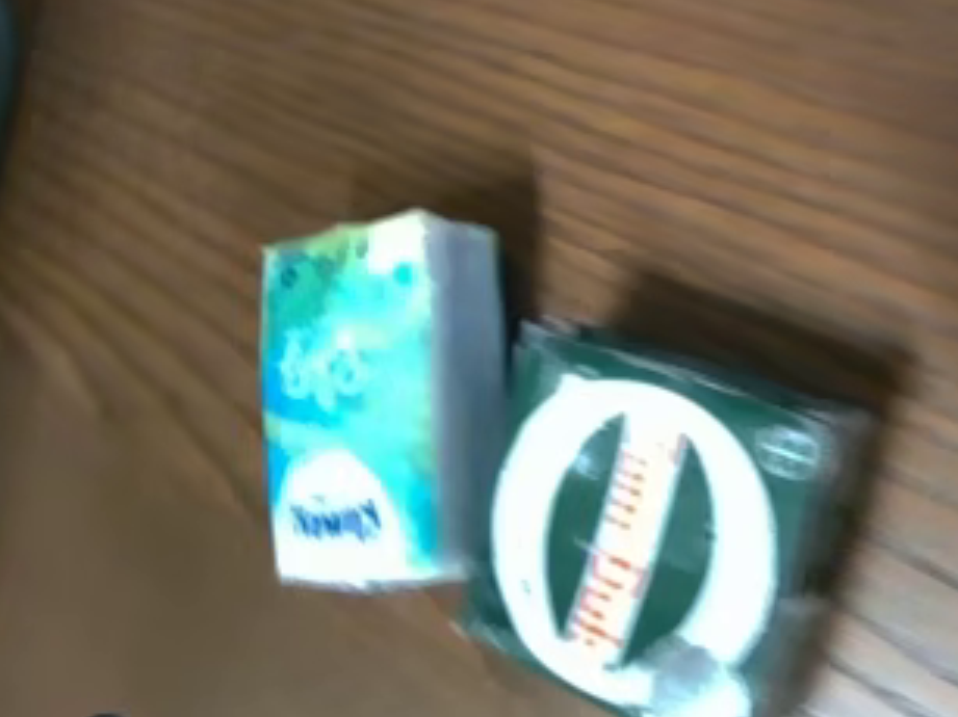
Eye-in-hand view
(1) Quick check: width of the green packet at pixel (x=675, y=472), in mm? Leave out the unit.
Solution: 62
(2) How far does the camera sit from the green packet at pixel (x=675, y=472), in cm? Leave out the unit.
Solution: 17.3
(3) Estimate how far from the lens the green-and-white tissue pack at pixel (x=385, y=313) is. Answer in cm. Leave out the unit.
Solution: 20.3
